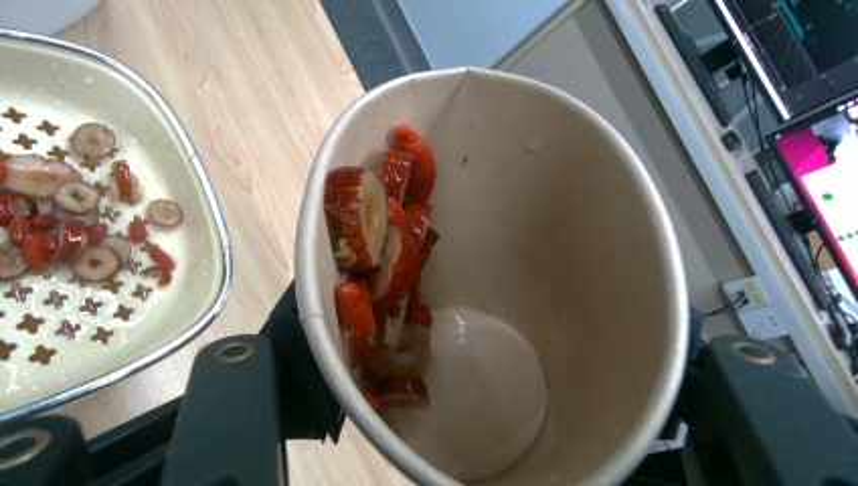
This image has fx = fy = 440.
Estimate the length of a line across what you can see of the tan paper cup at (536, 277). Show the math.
Physical size ≈ 6.7 cm
Edges: (296, 277), (682, 277)
Size in the image = 682 − 296 = 386 px
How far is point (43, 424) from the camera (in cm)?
5.6
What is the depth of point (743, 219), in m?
1.121
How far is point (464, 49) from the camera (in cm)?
154.3
